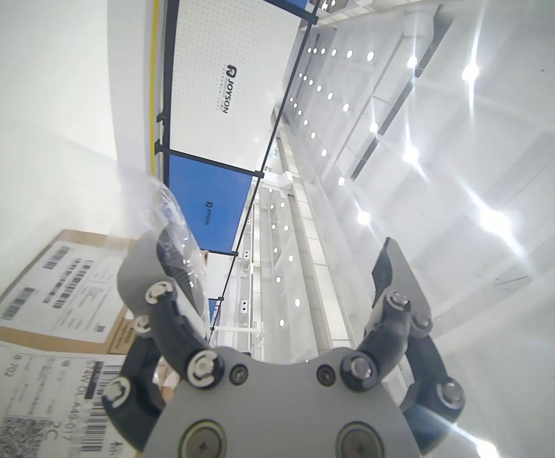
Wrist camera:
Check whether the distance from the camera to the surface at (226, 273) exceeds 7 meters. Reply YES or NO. NO
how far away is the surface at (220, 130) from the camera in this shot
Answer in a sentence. The surface at (220, 130) appears at a camera distance of 2.110 meters.
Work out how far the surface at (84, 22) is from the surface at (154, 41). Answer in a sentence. The real-world distance between the surface at (84, 22) and the surface at (154, 41) is approximately 2.047 meters.
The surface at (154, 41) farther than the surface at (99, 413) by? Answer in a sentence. Measured from the camera, the surface at (154, 41) sits behind the surface at (99, 413) by 1.402 meters.
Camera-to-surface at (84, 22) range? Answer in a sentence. The depth at the surface at (84, 22) is 0.173 meters.
